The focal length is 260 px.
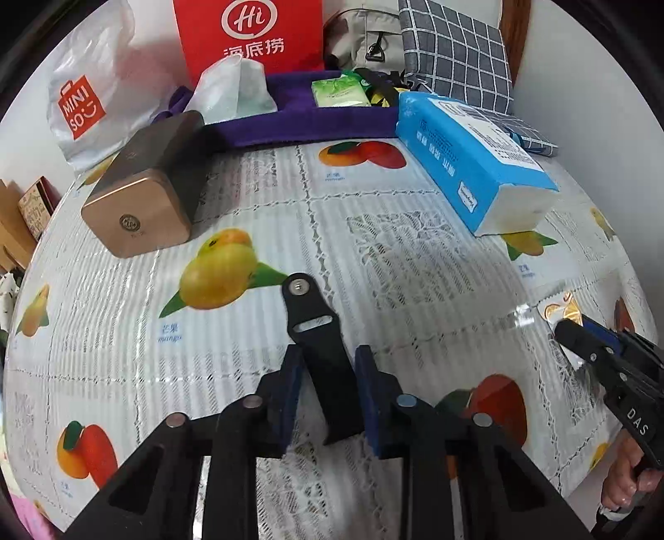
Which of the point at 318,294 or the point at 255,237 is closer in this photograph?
the point at 318,294

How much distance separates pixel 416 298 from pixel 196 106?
1.053 feet

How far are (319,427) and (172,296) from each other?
0.119 meters

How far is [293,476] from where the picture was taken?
0.315ft

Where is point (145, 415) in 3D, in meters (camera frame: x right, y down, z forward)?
(-0.104, 0.072, 0.104)

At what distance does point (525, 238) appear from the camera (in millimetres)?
171

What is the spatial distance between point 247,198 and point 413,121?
16.8cm

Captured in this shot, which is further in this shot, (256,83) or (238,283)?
(256,83)

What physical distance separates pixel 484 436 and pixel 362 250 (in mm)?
128

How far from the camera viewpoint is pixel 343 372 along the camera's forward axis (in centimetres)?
12.1

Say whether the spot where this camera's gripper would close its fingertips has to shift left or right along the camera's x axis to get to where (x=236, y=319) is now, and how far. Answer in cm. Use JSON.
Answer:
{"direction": "left", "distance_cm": 5.1}

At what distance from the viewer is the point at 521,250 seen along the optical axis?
16.3cm

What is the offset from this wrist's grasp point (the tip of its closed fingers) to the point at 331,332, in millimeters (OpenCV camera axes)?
(2, -12, 1)

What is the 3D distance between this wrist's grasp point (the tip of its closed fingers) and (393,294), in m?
0.051

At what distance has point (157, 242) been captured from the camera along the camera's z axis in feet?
0.518

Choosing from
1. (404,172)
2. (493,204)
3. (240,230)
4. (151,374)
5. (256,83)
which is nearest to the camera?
(151,374)

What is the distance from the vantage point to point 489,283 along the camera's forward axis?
147 mm

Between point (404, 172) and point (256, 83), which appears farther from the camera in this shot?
point (256, 83)

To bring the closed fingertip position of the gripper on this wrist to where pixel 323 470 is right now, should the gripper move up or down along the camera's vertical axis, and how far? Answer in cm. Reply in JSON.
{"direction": "down", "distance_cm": 5.0}

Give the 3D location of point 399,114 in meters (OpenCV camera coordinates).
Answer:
(0.074, -0.180, 0.212)

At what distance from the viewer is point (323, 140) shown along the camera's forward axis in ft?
0.755

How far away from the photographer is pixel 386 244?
16.3 cm

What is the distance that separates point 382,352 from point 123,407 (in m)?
0.158

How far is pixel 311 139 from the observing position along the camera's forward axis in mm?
223

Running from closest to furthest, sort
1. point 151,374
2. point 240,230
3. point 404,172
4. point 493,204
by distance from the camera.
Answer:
point 151,374 → point 493,204 → point 240,230 → point 404,172

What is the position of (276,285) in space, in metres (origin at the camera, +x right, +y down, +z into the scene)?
(-0.030, -0.002, 0.147)

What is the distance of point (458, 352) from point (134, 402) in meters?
0.191
